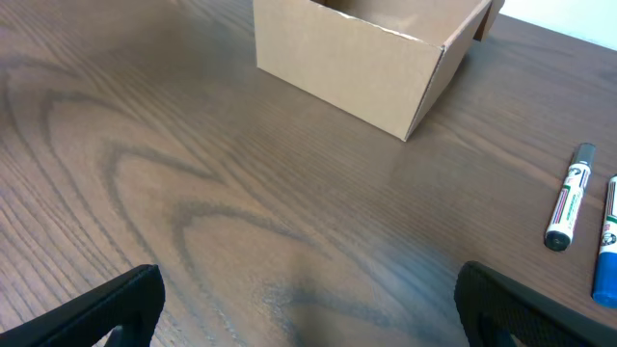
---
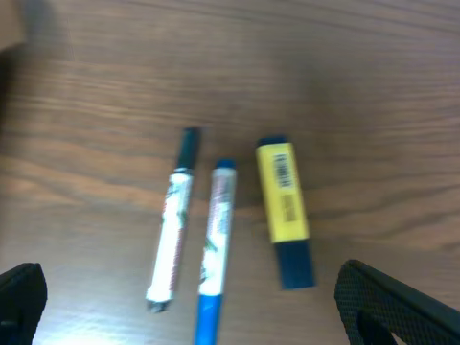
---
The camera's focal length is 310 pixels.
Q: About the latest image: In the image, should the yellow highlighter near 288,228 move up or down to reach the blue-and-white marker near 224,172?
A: Up.
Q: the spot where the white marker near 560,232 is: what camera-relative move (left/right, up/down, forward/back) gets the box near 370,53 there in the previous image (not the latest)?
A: Right: 5.5 in, then down: 5.7 in, then back: 1.1 in.
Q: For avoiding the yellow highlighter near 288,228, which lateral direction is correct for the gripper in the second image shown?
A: Left.
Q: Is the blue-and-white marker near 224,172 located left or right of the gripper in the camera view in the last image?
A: Right.
